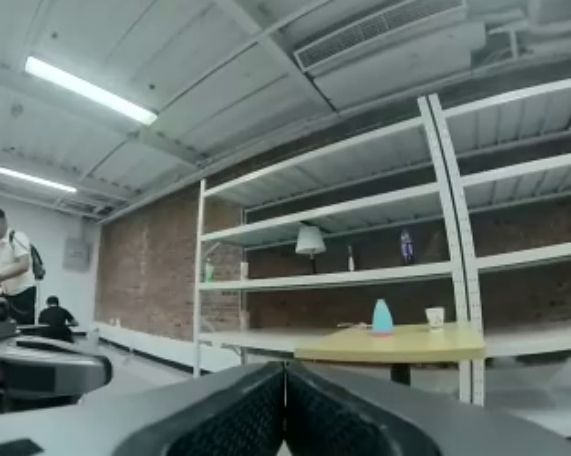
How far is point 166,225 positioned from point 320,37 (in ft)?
10.429

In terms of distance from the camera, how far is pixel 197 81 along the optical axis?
233.7 cm

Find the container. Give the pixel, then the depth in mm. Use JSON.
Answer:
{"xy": [384, 318], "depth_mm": 1023}

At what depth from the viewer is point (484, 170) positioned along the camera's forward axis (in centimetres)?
172.5

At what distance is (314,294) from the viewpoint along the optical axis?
2339 mm

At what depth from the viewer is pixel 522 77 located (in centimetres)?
162.3

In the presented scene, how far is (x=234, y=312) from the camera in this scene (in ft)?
9.132

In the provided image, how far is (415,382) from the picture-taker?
174.3 cm

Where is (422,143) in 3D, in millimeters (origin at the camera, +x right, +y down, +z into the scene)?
(913, -566, 1688)

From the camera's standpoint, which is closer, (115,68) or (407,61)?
(407,61)

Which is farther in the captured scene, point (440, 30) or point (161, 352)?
point (161, 352)

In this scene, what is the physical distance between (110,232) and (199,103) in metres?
3.967

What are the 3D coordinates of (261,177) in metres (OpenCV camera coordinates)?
(-0.186, -0.392, 2.130)

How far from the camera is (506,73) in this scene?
5.592 ft

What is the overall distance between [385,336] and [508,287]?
1.193m

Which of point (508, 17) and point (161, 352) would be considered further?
point (161, 352)

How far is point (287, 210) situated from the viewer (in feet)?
8.700

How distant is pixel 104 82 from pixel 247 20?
1578 mm
